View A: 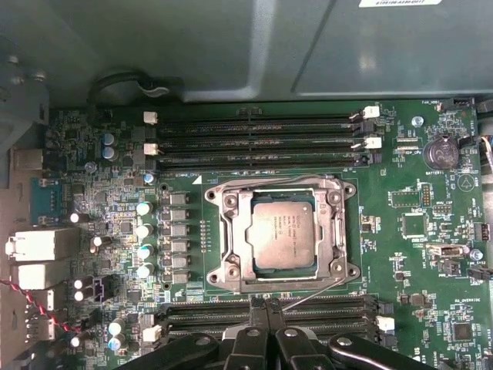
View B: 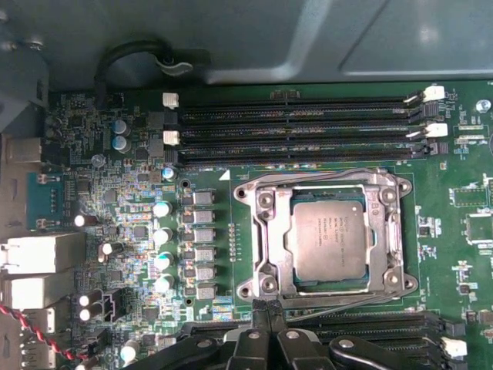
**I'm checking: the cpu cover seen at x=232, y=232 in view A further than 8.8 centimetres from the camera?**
Yes

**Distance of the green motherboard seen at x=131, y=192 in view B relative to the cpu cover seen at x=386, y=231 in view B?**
14.6 centimetres

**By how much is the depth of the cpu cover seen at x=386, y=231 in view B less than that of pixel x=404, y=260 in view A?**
3.8 centimetres

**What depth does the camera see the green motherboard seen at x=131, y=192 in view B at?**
17.4 centimetres

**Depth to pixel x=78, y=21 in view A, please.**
12.2 centimetres

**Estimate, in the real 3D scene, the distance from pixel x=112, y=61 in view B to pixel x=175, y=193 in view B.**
7.4 centimetres

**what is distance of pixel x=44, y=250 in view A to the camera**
17.5 centimetres

